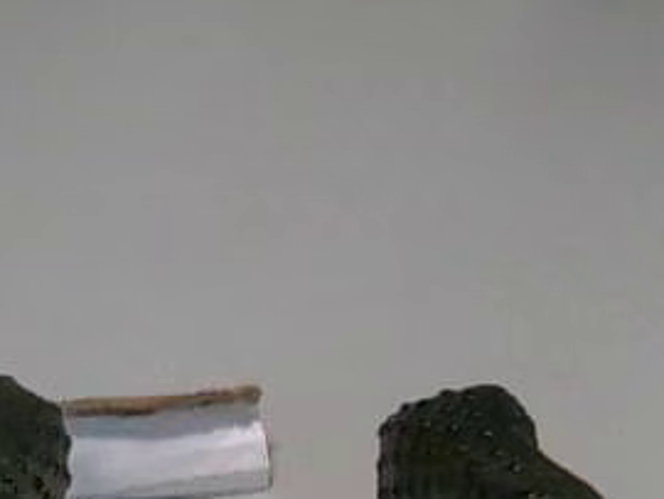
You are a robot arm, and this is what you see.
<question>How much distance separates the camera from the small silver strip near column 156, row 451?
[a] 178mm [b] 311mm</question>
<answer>a</answer>
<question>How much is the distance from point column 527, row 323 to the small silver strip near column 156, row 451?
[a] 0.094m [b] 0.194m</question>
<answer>a</answer>
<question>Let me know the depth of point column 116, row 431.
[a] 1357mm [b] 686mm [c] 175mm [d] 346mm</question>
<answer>c</answer>
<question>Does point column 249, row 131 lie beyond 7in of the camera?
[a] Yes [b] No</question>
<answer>a</answer>
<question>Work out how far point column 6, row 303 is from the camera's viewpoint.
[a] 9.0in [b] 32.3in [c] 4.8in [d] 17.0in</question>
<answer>a</answer>
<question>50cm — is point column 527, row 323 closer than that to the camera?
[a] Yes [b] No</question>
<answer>a</answer>
